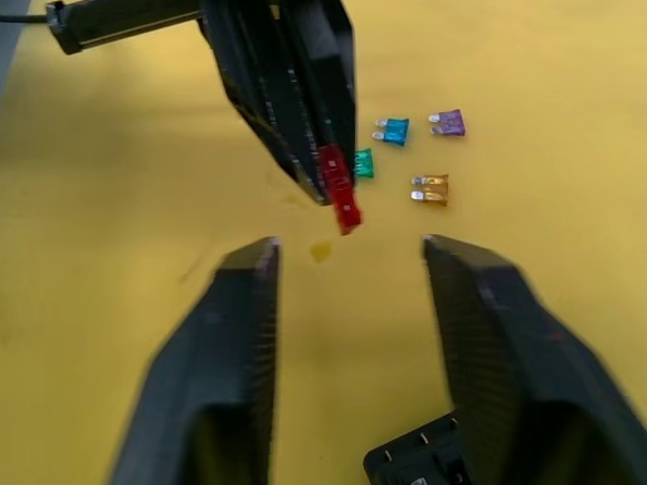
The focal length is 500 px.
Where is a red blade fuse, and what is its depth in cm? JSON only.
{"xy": [331, 161], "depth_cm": 11.0}
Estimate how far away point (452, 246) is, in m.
0.098
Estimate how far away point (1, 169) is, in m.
0.274
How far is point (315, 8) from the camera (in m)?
0.124
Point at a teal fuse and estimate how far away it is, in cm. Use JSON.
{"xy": [397, 127], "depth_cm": 28.1}
